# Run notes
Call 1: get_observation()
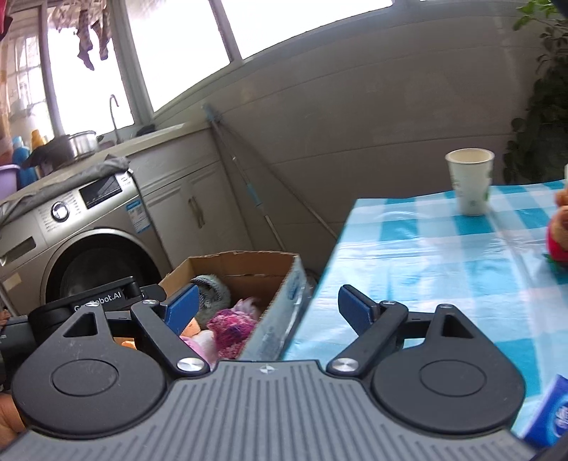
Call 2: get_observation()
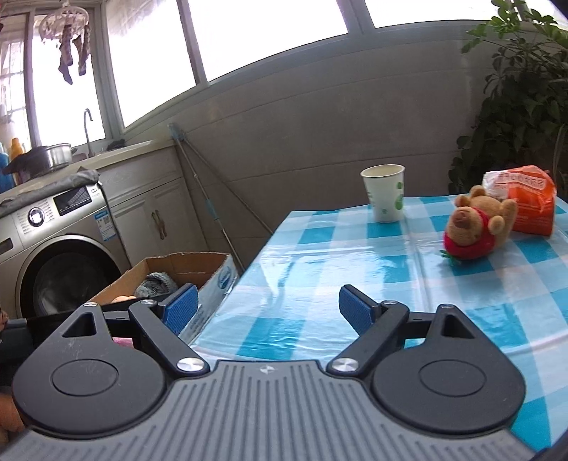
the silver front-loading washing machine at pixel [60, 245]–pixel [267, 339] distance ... 77.3 centimetres
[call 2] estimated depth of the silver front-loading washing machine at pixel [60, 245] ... 63.9 centimetres
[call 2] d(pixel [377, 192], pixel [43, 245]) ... 88.3 centimetres
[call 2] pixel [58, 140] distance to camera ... 108.6 centimetres
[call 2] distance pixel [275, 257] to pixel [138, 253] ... 83.4 centimetres
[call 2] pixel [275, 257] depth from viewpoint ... 38.4 centimetres
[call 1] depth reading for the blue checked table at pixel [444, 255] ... 24.5 centimetres
